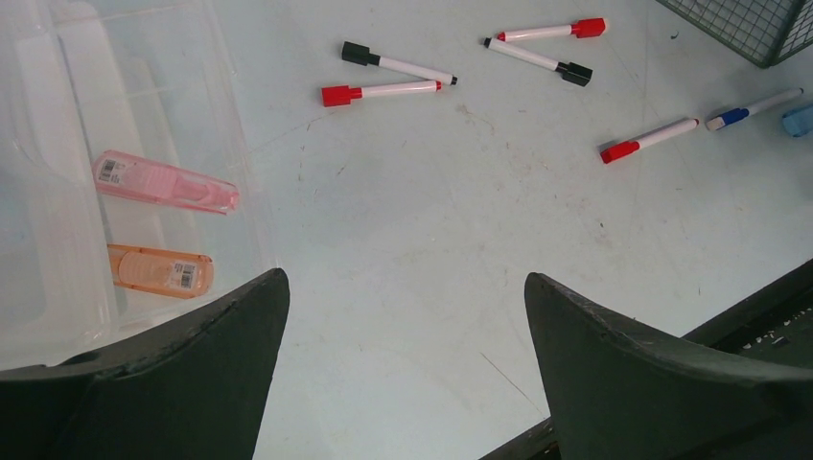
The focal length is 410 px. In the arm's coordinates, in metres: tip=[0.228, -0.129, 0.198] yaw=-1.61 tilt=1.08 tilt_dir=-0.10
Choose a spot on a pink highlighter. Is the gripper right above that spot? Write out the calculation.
Pink highlighter: at (133, 177)
Where the gripper would land: (382, 298)
Error right in the picture ~ -0.152 m
Error up in the picture ~ 0.068 m
Picture right, in the arm's axes = (cos(yaw), sin(yaw)) = (cos(-1.61), sin(-1.61)) = (-0.039, -0.999)
Picture up, in the arm's axes = (-sin(yaw), cos(yaw)) = (0.999, -0.039)
Move = error right * picture right + error up * picture up = -0.152 * (-0.039, -0.999) + 0.068 * (0.999, -0.039) = (0.074, 0.149) m
Target = tip + move = (0.228, -0.129) + (0.074, 0.149) = (0.302, 0.020) m
Length of the move = sqrt(0.074**2 + 0.149**2) = 0.166 m
Lined up (within 0.02 m)? 0.166 >= 0.02, so no
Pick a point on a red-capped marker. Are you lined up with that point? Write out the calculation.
Red-capped marker: at (628, 148)
Where the gripper would land: (382, 298)
Error right in the picture ~ 0.221 m
Error up in the picture ~ 0.133 m
Picture right, in the arm's axes = (cos(yaw), sin(yaw)) = (cos(-1.61), sin(-1.61)) = (-0.039, -0.999)
Picture up, in the arm's axes = (-sin(yaw), cos(yaw)) = (0.999, -0.039)
Move = error right * picture right + error up * picture up = 0.221 * (-0.039, -0.999) + 0.133 * (0.999, -0.039) = (0.124, -0.226) m
Target = tip + move = (0.228, -0.129) + (0.124, -0.226) = (0.352, -0.355) m
Length of the move = sqrt(0.124**2 + (-0.226)**2) = 0.258 m
Lined up (within 0.02 m)? 0.258 >= 0.02, so no
